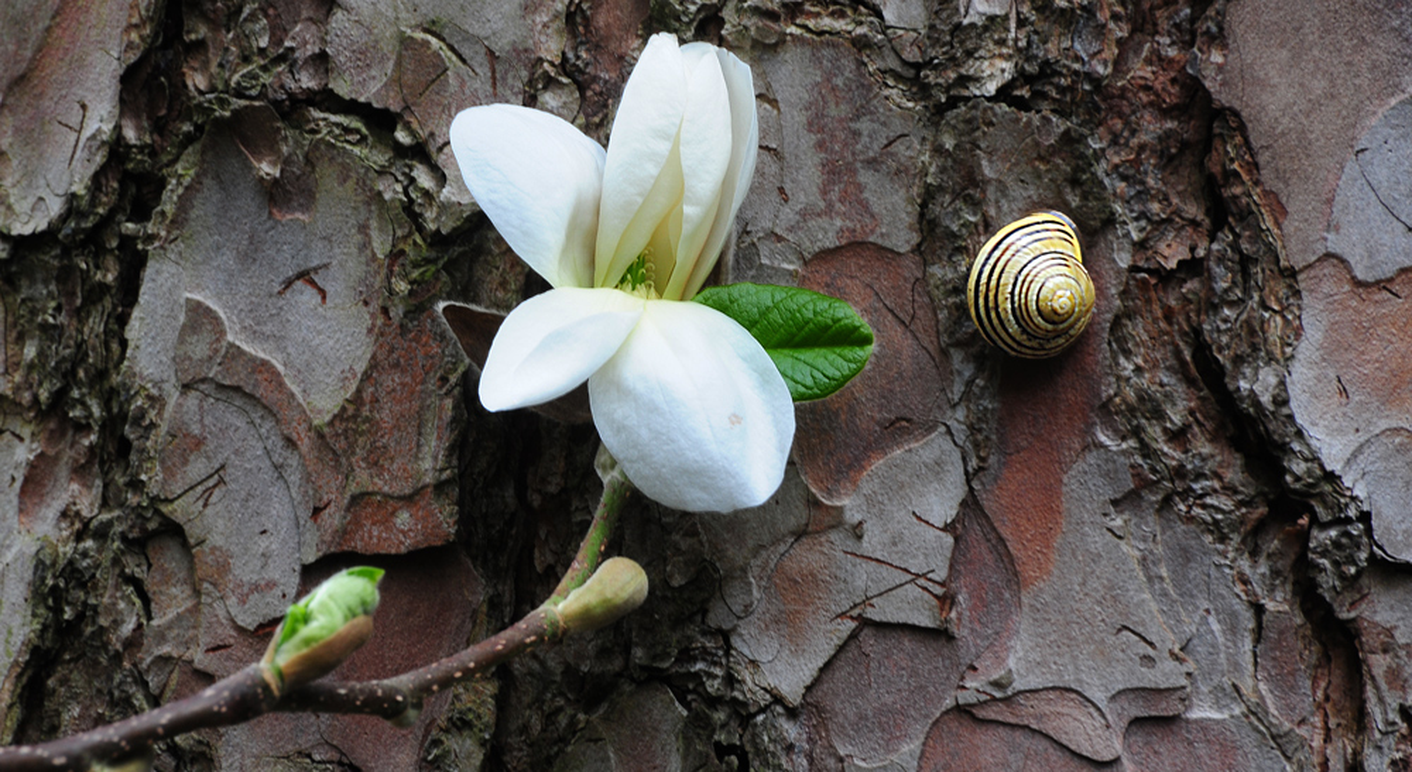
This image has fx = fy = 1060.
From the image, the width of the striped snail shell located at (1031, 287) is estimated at 20mm.
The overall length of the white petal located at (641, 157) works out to 37mm.
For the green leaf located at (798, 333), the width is 14mm.
